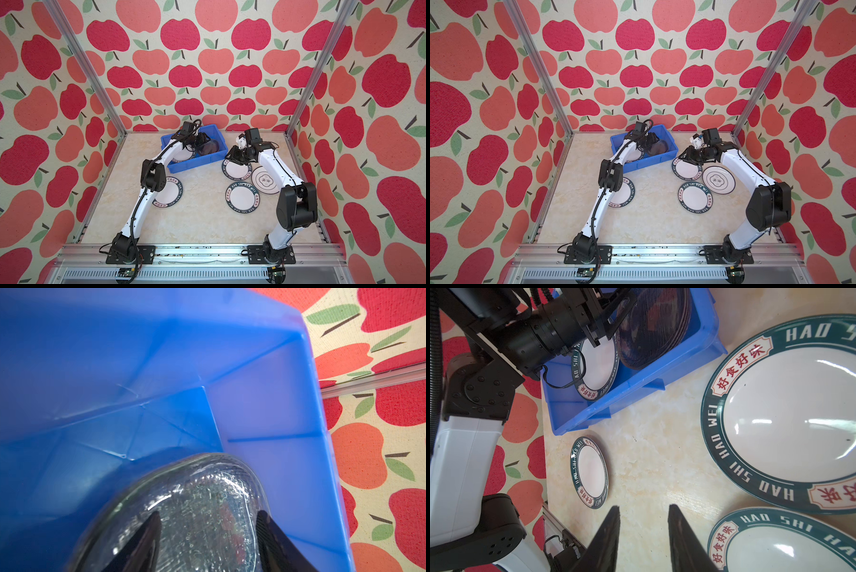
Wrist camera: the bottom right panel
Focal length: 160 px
**Question:** Fingertips to the green-rimmed white plate at (597, 368): how far?
1: 13.2 in
2: 23.9 in
**Answer:** 1

